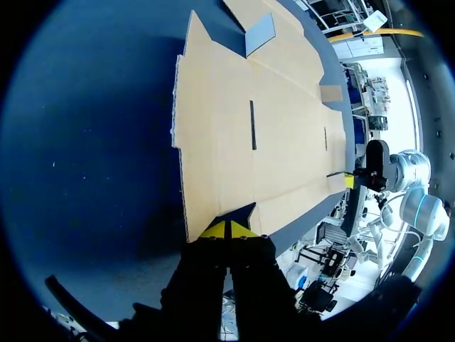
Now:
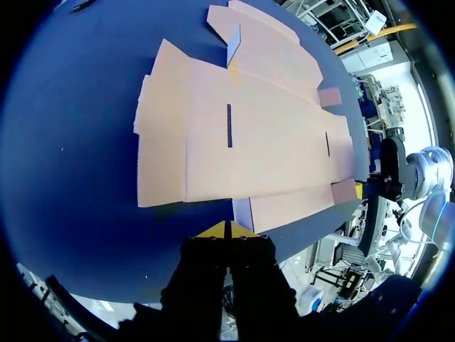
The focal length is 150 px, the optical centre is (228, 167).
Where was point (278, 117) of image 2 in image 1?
[291, 115]
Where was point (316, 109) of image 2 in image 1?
[318, 104]
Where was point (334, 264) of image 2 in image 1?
[317, 243]
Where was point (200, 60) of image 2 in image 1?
[219, 45]
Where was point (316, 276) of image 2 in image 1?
[299, 254]
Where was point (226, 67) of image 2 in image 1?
[245, 57]
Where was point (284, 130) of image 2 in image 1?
[295, 127]
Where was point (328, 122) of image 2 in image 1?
[326, 117]
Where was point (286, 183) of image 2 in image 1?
[296, 180]
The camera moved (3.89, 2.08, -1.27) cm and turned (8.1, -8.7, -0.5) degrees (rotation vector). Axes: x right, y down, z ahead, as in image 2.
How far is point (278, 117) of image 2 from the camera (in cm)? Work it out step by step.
Same point in image 1: (291, 115)
Lens distortion: too large to triangulate
Depth by eye ≈ 16.5 cm
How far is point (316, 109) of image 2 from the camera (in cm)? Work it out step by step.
Same point in image 1: (318, 104)
Lens distortion: too large to triangulate
Depth by eye ≈ 21.3 cm
